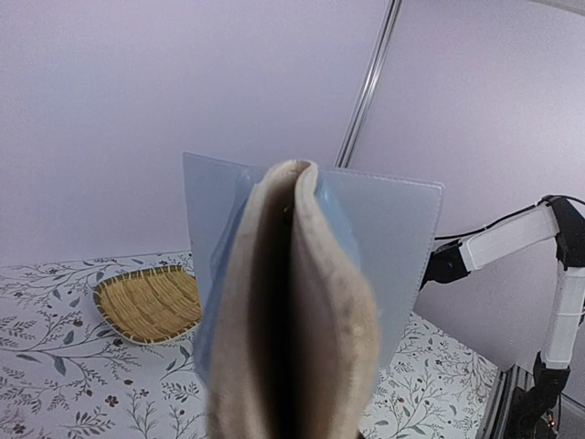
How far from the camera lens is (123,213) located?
0.558 m

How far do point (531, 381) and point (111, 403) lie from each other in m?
0.888

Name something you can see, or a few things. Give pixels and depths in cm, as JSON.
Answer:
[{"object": "card holder", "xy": [294, 303], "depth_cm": 7.1}]

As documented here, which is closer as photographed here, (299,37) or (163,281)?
(163,281)

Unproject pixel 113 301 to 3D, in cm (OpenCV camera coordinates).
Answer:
(-28.6, 14.0, 43.9)

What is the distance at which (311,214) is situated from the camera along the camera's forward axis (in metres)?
0.067

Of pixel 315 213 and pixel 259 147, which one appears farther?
pixel 259 147

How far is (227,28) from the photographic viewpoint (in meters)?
0.534

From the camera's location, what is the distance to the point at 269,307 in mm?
69

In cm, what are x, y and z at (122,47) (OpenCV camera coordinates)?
(-28.2, -28.2, 41.9)

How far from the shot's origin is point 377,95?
88.1cm

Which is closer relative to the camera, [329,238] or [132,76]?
[329,238]

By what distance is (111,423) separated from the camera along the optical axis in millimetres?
266

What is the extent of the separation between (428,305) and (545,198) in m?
0.485

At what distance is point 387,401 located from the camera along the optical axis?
0.436m

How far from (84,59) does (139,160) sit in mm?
217

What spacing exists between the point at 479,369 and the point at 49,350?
0.828 meters

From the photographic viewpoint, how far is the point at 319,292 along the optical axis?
0.060 meters
